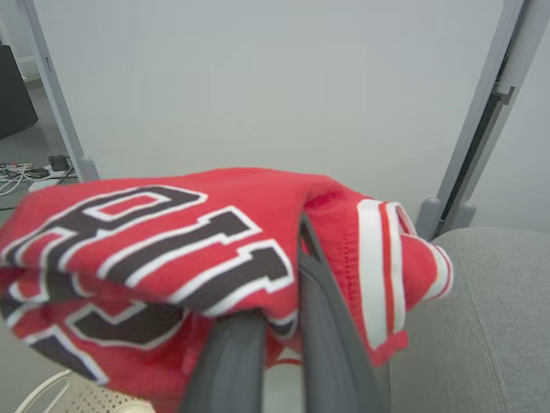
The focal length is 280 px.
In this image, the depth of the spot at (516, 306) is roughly 10.8 inches.
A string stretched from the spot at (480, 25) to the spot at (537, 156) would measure 11.6 inches.
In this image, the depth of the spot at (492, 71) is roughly 19.0 inches.
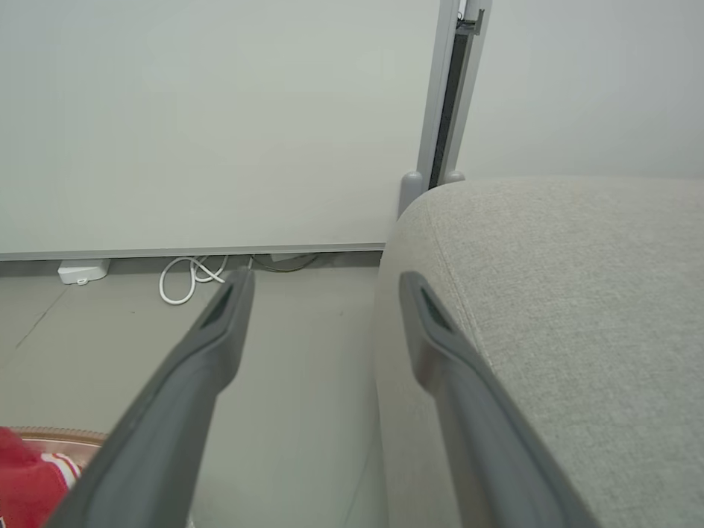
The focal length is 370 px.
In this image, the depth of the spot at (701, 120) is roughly 26.0 inches.
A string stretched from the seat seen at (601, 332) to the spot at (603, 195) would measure 8.0 inches.
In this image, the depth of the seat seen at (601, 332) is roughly 8.7 inches.
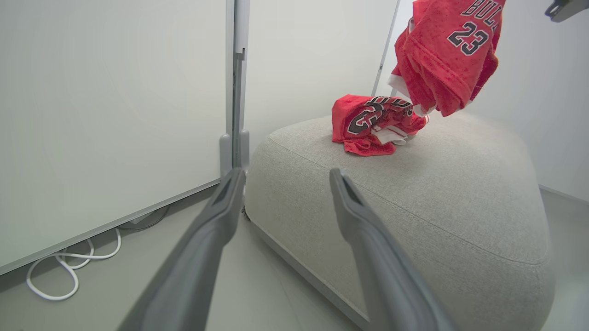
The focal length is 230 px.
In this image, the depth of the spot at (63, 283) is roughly 18.5 inches.
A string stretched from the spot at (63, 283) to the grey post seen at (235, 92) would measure 25.0 inches.
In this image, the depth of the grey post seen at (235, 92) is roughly 27.5 inches.
